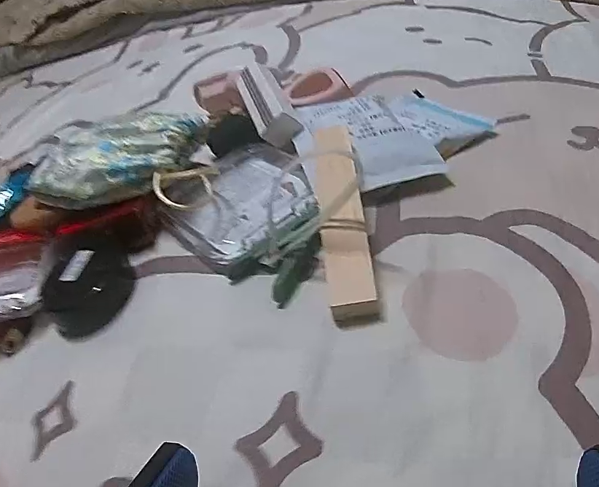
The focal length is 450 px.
What's the z-distance of the point at (532, 226) from the camera? [centimetres]
Around 18.2 cm

Judge whether the point at (20, 434) lies more than 7 cm away from the camera. True or false?
True

how far is it the point at (532, 226) to the point at (186, 246)
[centimetres]
Around 16.3 cm

Need depth of the point at (326, 51) from the camera. [centimetres]
Around 38.8 cm

Which one's nearer, the point at (119, 451) or the point at (186, 246)?
The point at (119, 451)

Along the viewing direction, how far away is the point at (164, 402)? [centimetres]
Around 15.2 cm

